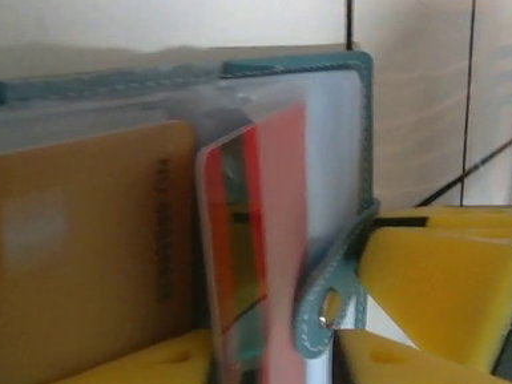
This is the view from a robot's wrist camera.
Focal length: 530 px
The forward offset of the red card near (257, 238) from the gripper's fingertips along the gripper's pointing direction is 1.2 cm.
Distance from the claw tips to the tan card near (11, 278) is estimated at 4.9 cm.
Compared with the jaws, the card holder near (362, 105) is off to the right.
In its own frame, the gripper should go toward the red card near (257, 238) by 0.5 cm to the left and 1.6 cm up.
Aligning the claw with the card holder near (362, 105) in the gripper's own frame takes 2.2 cm to the right and 2.2 cm up.
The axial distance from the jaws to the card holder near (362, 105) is 6.6 cm.
